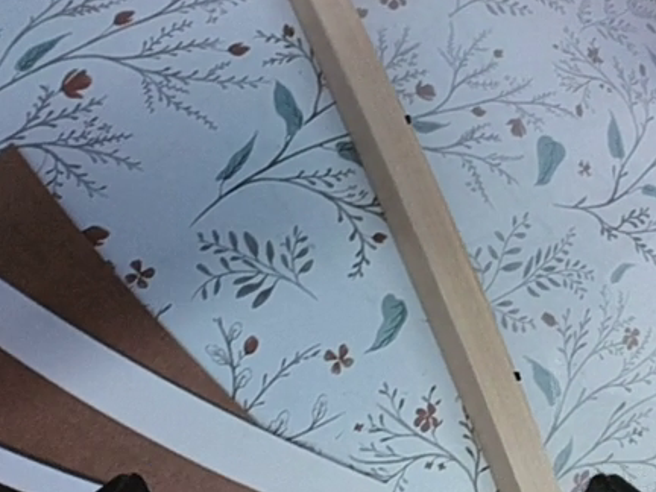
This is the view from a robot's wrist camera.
Range to the surface at (157, 353), in centimetres? Return JSON. -> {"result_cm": 20.3}
Say the depth of the surface at (264, 123). Answer in centimetres. Return JSON. -> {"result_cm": 23.3}
Distance of the surface at (100, 59) from the lens, in centimetres? Return JSON. -> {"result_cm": 22.2}
Along the viewing direction, how far away is the surface at (413, 333), in centimetres? Return JSON. -> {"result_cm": 23.0}
